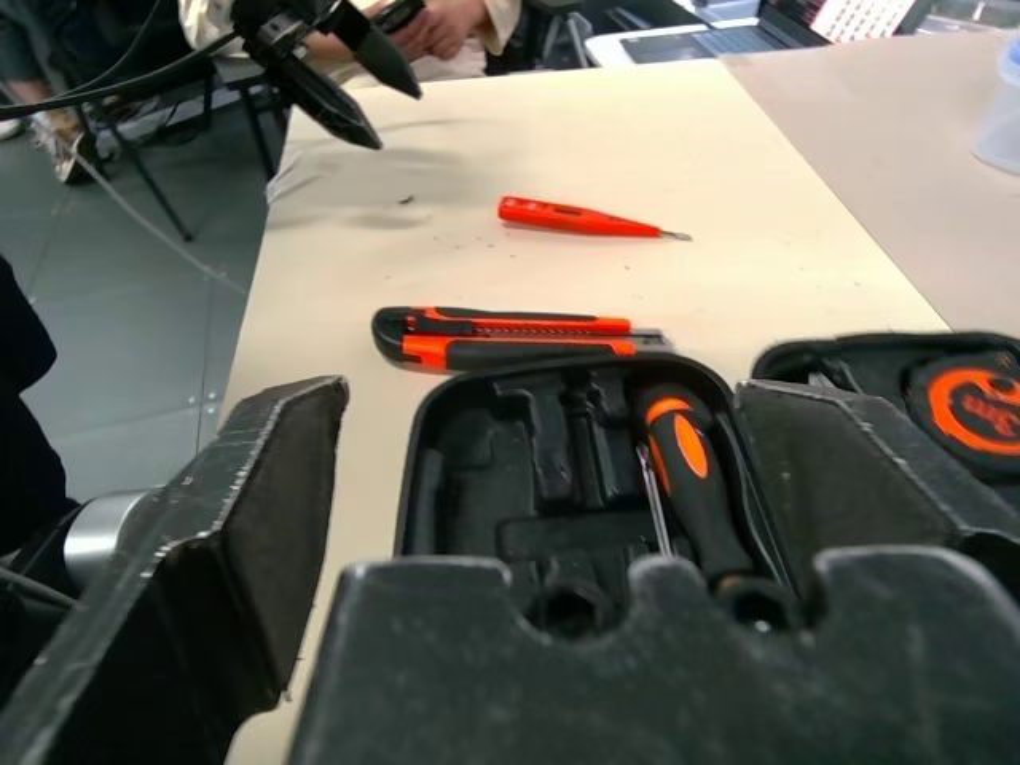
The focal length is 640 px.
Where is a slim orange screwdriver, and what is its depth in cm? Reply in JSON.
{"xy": [536, 214], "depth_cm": 40.4}
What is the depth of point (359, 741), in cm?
4.1
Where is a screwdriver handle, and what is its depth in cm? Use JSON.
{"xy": [674, 418], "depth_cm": 27.0}
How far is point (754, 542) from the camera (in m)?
0.235
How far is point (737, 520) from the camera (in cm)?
24.3
